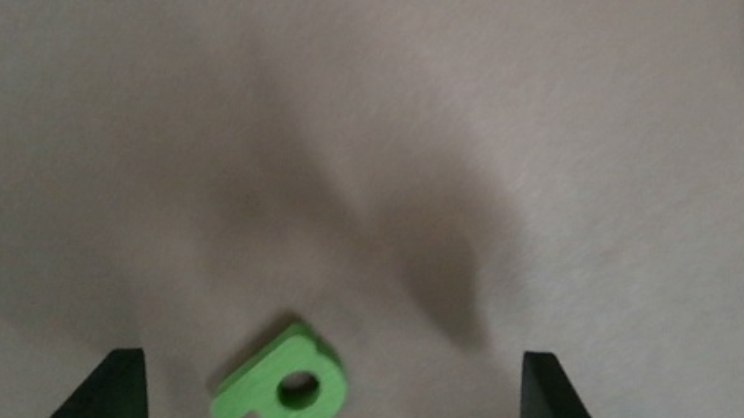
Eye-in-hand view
| the small green lowercase letter horizontal side vs hand | left |
